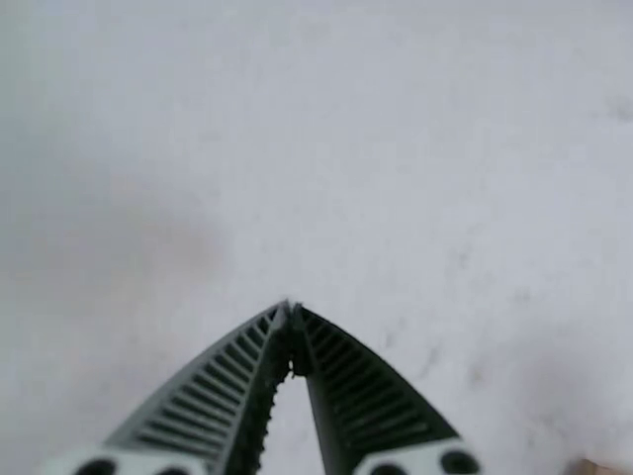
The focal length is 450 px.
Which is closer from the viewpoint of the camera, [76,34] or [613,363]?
[76,34]

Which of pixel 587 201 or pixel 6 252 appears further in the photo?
pixel 587 201

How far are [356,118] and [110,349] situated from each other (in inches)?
5.32

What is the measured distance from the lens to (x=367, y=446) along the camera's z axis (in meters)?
0.083

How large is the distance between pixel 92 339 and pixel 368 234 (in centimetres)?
11.3

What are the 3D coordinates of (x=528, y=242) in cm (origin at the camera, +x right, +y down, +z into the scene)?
(9.4, 0.2, 20.0)

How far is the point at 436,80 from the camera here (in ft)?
0.672

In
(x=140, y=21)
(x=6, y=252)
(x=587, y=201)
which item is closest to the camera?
(x=6, y=252)

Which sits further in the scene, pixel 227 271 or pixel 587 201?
pixel 587 201

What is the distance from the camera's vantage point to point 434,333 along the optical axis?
0.612 ft

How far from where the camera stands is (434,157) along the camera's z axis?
0.652 feet

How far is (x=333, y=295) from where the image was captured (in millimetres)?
182

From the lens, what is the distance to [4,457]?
15.3 centimetres

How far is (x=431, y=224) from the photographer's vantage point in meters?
0.194

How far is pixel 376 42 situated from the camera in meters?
0.202

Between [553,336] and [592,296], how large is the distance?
2.8 cm

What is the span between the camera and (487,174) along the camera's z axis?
0.202 meters

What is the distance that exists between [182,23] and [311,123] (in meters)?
0.067

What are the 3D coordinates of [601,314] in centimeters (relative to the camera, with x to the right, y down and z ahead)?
(12.8, 3.4, 20.2)

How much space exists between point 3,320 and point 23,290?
1.2cm

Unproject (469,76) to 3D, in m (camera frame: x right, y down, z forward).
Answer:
(0.071, -0.075, 0.208)

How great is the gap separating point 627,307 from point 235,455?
20.0 cm

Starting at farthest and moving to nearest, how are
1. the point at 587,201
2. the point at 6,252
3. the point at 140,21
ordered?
the point at 587,201
the point at 140,21
the point at 6,252
